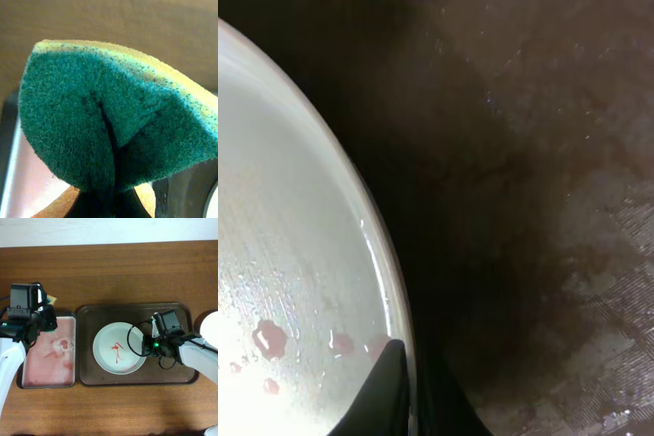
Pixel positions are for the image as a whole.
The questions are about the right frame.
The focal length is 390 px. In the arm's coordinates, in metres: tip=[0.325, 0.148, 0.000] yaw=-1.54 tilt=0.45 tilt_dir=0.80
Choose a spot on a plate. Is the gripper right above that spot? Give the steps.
Plate: pixel (246, 218)
Going straight down, the gripper lands at: (419, 350)
Gap right in the picture ≈ -0.050 m
Gap up in the picture ≈ 0.032 m
Picture right, in the arm's axes = (cos(yaw), sin(yaw)) = (cos(-1.54), sin(-1.54)) = (0.031, -1.000)
Picture up, in the arm's axes = (-sin(yaw), cos(yaw)) = (1.000, 0.031)
Move = gap right · picture right + gap up · picture up = -0.050 · (0.031, -1.000) + 0.032 · (1.000, 0.031) = (0.030, 0.051) m
New position = tip + move = (0.325, 0.148) + (0.030, 0.051) = (0.355, 0.199) m
Length of the move = √(0.030² + 0.051²) = 0.059 m
Lined up (within 0.02 m)? 0.059 ≥ 0.02, so no
